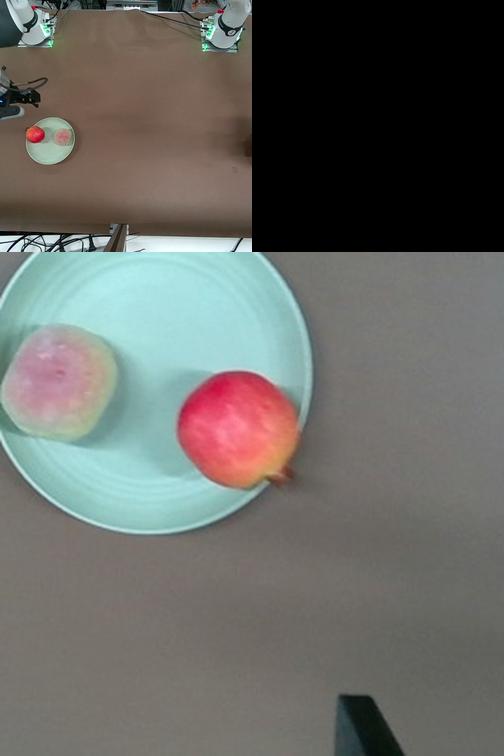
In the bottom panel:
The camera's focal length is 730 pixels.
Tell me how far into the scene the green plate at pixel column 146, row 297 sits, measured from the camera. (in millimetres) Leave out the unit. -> 497
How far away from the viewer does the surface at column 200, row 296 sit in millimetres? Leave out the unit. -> 500
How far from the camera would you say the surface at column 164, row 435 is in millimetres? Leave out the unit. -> 522
